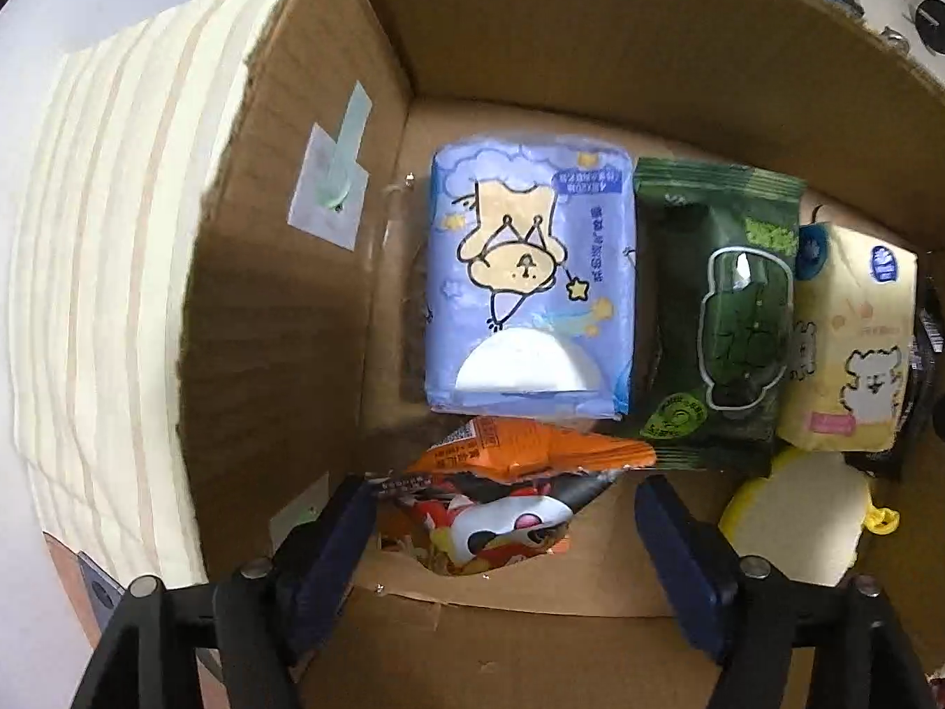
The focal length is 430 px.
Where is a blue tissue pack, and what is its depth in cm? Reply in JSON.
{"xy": [532, 222], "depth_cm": 13.1}
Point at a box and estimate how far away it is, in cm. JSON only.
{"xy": [543, 676], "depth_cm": 14.5}
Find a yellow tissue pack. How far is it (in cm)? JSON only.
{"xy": [854, 285], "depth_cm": 12.1}
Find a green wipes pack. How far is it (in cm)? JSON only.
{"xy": [722, 225], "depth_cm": 12.6}
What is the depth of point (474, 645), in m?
0.16
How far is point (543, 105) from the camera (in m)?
0.15
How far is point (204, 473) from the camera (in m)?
0.08
